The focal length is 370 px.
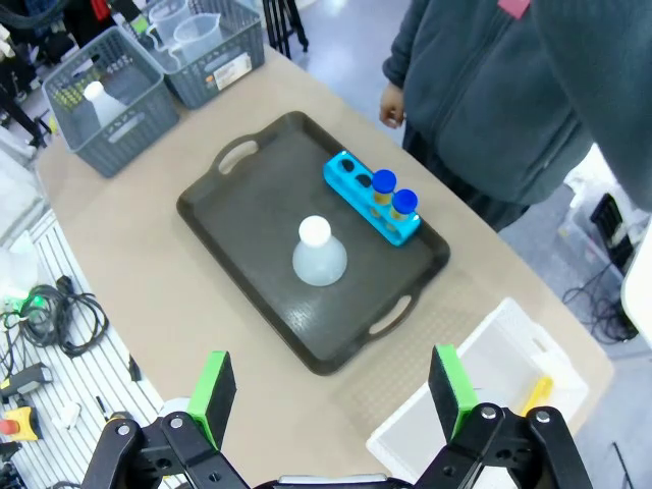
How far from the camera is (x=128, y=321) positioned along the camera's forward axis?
566mm

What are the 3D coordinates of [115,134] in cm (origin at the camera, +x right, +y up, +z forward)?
(-38.6, 21.1, 57.7)

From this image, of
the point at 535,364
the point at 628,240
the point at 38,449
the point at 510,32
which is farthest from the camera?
the point at 628,240

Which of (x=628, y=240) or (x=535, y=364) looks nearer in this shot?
(x=535, y=364)

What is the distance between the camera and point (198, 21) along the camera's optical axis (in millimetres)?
648

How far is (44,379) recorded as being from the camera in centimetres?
62.2

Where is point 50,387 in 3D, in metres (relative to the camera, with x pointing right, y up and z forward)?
(-0.648, -0.320, 0.651)

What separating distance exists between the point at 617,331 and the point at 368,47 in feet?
6.622

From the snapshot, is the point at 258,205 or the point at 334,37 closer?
the point at 258,205

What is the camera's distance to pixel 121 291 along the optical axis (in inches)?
22.90

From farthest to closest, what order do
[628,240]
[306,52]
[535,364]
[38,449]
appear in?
[306,52], [628,240], [38,449], [535,364]

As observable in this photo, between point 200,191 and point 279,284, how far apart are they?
22.3 cm

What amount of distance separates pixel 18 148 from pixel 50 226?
1479 millimetres

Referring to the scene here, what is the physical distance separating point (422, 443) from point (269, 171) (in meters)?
0.516

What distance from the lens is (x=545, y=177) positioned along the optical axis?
51.2 cm

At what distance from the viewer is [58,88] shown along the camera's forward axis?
0.642m

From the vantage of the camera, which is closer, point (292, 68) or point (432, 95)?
point (432, 95)

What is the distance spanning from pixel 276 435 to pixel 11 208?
1978 millimetres

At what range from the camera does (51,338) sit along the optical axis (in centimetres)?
66.6

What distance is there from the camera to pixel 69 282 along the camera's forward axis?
71.0 centimetres

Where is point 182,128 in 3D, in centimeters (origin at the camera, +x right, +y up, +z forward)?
(-29.1, 24.6, 68.2)

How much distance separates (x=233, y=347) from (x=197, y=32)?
65.2 centimetres

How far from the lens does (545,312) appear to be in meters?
0.547
